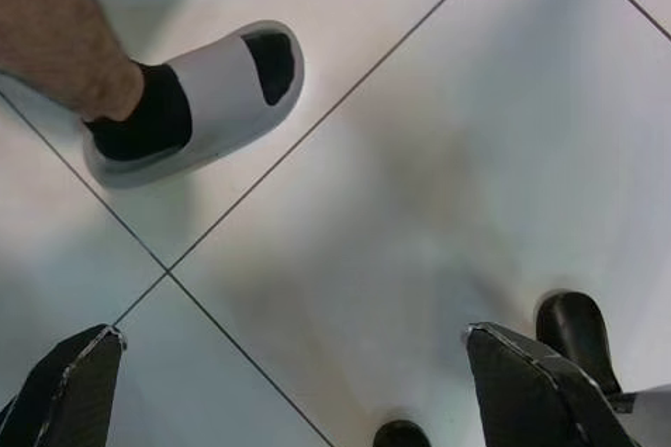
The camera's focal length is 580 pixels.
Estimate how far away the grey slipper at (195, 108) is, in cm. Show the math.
Real size ≈ 10.8 cm
Edges: (172, 61), (219, 156)
Size in the image = sqrt((219 - 172)^2 + (156 - 61)^2) = 106 px
Distance = focal length * real size / size in the image = 580 * 10.8 / 106 = 59.1 cm
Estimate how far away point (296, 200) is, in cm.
64.8
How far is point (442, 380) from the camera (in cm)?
64.0
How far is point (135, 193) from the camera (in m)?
0.665
